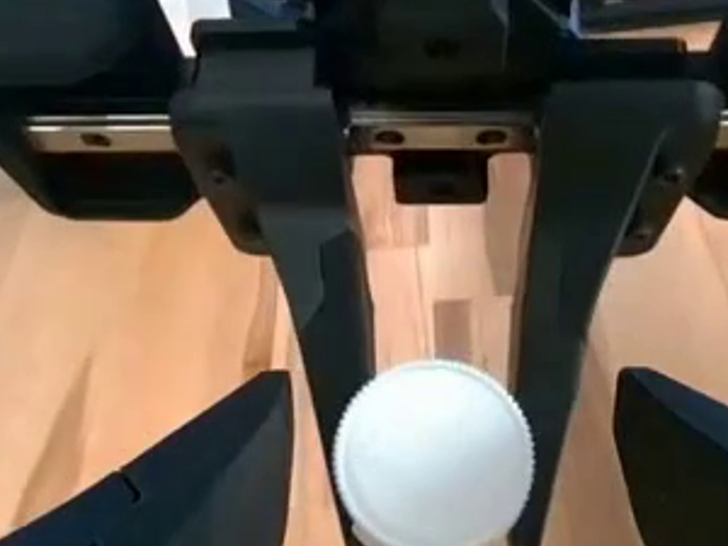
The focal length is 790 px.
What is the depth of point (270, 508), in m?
0.091
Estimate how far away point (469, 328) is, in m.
0.420
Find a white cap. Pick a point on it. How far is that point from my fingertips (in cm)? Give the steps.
Where the fingertips would meet: pixel (466, 398), depth ≈ 10.9 cm
White cap: pixel (433, 445), depth ≈ 10.5 cm
Ahead = object depth − fingertip depth = 10.5 − 10.9 = -0.4 cm
Right of the fingertips ≈ -0.5 cm
Down from the fingertips ≈ 0.6 cm
Total distance = √(ahead² + right² + down²) = √((-0.4)² + (-0.5)² + 0.6²) = 0.9 cm
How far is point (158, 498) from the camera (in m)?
0.068
